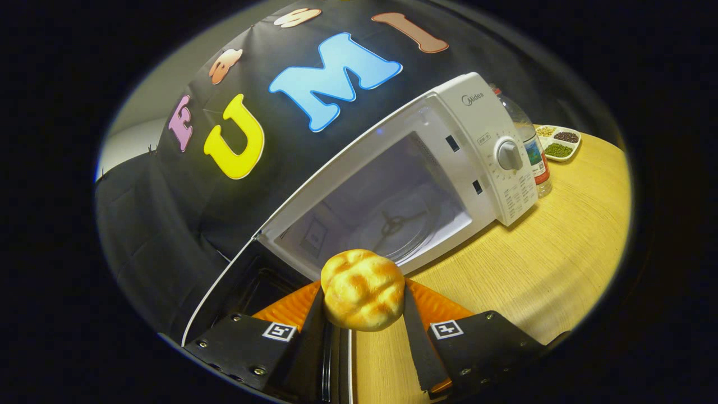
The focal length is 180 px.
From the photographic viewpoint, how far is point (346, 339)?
0.733 ft

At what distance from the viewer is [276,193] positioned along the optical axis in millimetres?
579

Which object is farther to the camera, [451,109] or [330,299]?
[451,109]

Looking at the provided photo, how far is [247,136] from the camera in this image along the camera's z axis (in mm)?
489

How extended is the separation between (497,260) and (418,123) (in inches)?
8.52

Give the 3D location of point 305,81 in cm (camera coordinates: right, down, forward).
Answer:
(-17.3, -43.5, 39.7)

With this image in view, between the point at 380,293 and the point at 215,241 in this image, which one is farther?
the point at 215,241

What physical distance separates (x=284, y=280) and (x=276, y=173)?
448 millimetres

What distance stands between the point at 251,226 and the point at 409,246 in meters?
0.640

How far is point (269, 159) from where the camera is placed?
20.64 inches

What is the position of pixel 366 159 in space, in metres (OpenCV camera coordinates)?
(0.002, -0.056, 0.177)

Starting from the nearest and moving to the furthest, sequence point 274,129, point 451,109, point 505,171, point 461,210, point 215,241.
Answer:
point 451,109, point 505,171, point 461,210, point 274,129, point 215,241

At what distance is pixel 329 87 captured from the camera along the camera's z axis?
1.334 feet

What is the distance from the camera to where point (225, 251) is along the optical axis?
698 millimetres

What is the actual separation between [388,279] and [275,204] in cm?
58.6

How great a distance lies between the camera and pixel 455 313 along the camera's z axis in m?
0.076

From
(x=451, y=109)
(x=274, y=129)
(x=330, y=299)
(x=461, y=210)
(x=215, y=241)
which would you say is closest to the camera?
(x=330, y=299)

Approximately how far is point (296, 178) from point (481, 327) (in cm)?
59.3

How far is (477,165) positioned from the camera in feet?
0.556

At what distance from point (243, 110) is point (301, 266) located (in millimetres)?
626

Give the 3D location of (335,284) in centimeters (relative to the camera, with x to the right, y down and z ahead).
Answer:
(-1.9, 5.8, 11.2)

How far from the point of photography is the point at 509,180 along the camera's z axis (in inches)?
6.60

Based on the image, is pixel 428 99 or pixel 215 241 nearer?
pixel 428 99
